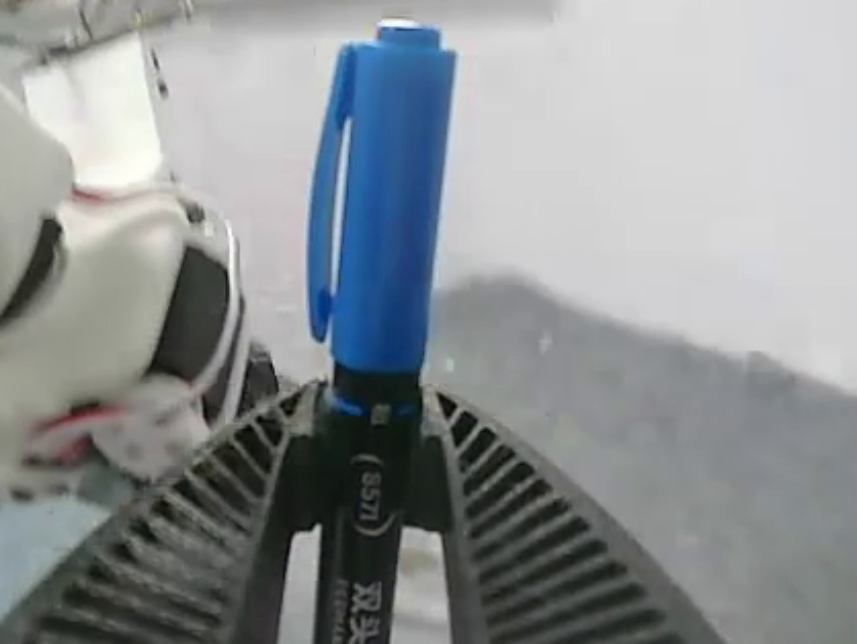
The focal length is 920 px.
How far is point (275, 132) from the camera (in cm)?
98.0
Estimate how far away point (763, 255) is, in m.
0.527
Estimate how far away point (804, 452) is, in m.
0.462
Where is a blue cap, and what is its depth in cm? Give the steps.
Location: (394, 81)
Endpoints: (358, 370), (394, 21)
Span in pixels = sqrt((394 - 358)**2 + (370 - 21)**2) = 351 px
True span ~ 4.3 cm
Depth = focal length * true span / span in pixels = 920 * 4.3 / 351 = 11.3 cm
